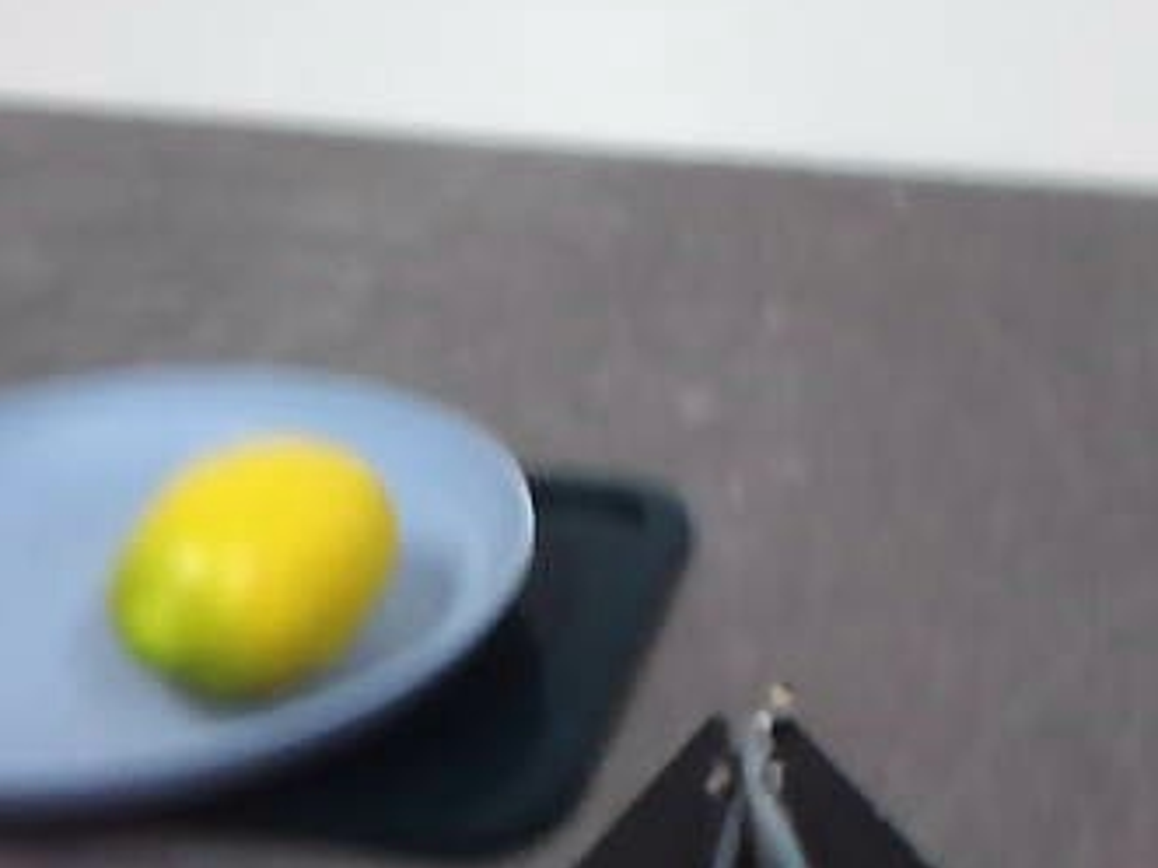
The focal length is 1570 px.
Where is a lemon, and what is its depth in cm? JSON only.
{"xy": [257, 561], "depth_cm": 35.6}
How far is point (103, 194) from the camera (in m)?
0.717
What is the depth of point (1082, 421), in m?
0.548
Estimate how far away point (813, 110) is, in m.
0.785
